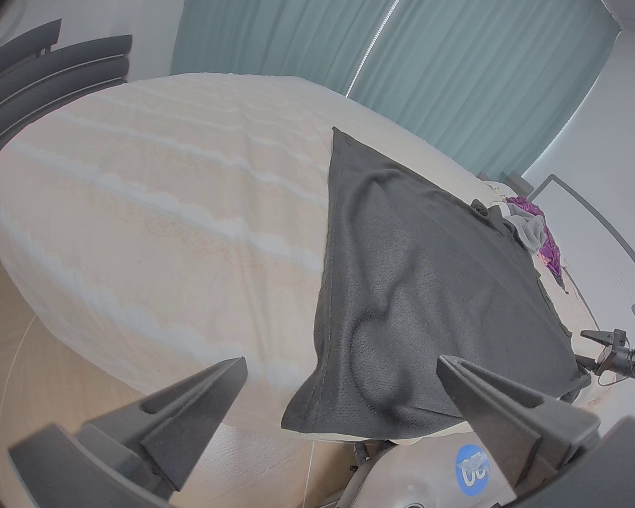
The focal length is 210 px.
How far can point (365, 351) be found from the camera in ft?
0.366

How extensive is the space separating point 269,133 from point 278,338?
0.862 ft

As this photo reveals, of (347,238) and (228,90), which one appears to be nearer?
(347,238)

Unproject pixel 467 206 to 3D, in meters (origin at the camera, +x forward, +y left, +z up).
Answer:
(0.392, -0.335, 0.112)

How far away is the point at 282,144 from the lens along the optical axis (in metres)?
0.251

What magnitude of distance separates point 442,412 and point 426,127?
1.833 m

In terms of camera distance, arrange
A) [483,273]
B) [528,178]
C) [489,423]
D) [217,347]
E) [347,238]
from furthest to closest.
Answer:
[528,178], [483,273], [347,238], [217,347], [489,423]

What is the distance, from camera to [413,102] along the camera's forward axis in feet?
4.087

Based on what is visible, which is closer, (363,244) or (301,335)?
(301,335)

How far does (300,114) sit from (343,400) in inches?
17.55

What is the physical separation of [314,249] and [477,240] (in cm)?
30.4

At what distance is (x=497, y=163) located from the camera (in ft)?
4.422

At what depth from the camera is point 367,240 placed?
16.9cm

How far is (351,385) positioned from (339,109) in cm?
70.4

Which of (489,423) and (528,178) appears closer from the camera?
(489,423)

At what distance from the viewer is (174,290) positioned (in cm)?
10.2

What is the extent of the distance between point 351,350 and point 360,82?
1.761 meters

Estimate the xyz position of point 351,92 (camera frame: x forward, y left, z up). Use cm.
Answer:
(131.7, -22.7, 121.6)

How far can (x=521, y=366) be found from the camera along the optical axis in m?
0.144

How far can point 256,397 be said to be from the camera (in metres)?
0.095

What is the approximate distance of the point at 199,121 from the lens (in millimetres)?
226

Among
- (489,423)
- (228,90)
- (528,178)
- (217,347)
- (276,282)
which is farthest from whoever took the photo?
(528,178)

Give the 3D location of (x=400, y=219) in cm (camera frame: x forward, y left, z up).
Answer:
(21.4, -9.0, 3.8)
